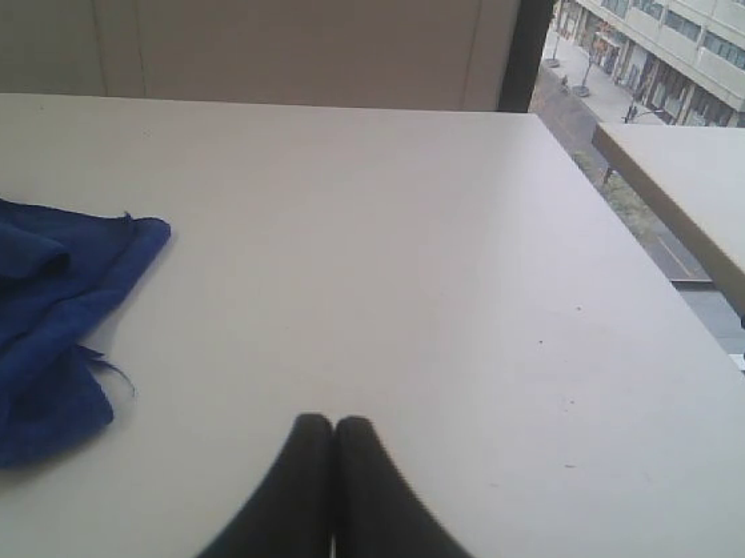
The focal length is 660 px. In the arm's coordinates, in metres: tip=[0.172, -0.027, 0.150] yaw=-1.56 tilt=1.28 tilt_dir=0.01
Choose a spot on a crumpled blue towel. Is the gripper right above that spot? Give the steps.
Crumpled blue towel: pixel (8, 313)
Spot straight below the gripper: below the image
Offset right in the image ≈ -0.182 m
Offset up in the image ≈ 0.220 m
Image right, in the arm's axes = (cos(yaw), sin(yaw)) = (cos(-1.56), sin(-1.56)) = (0.011, -1.000)
Image up, in the arm's axes = (-sin(yaw), cos(yaw)) = (1.000, 0.011)
Move = offset right · image right + offset up · image up = -0.182 · (0.011, -1.000) + 0.220 · (1.000, 0.011) = (0.218, 0.184) m
New position = tip + move = (0.172, -0.027) + (0.218, 0.184) = (0.390, 0.157) m
Distance to move = √(0.218² + 0.184²) = 0.285 m
Lined up (within 0.02 m)? 0.285 ≥ 0.02, so no
